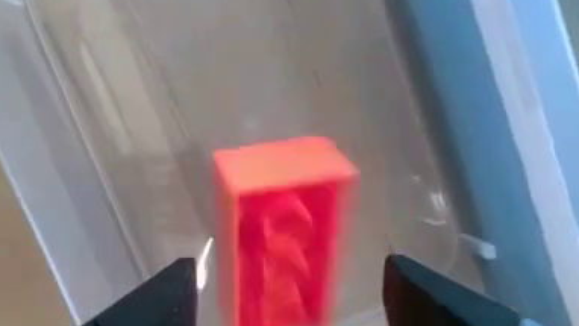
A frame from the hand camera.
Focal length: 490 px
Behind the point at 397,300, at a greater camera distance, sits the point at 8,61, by 7.7 centimeters.
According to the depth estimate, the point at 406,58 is 19.3 centimeters from the camera.
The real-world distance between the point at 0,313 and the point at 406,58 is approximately 18.5 centimeters.
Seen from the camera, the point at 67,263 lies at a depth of 18.2 centimeters.
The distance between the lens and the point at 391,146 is 19.5 centimeters.
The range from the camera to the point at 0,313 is 18.0 centimeters.
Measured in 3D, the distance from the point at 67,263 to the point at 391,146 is 13.3 centimeters.
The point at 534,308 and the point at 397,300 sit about 13.8 centimeters from each other.
